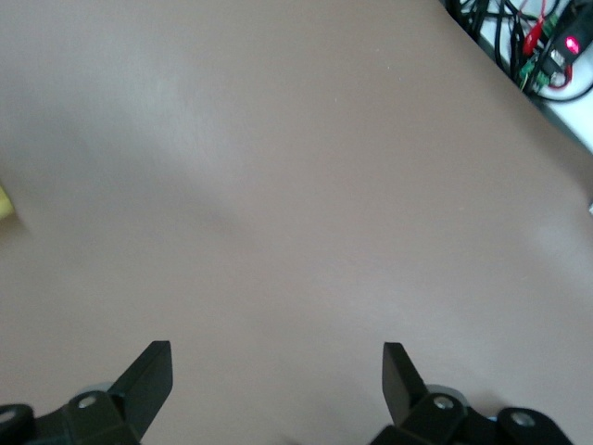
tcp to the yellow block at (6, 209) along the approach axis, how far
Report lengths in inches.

6.5 inches from the fingertips.

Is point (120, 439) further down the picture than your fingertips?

Yes.

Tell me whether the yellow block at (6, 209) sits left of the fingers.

Yes

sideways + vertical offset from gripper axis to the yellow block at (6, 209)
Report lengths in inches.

Move 10.1 inches left and 2.5 inches up.

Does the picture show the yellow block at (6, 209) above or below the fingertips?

The yellow block at (6, 209) appears above the fingertips in the picture.

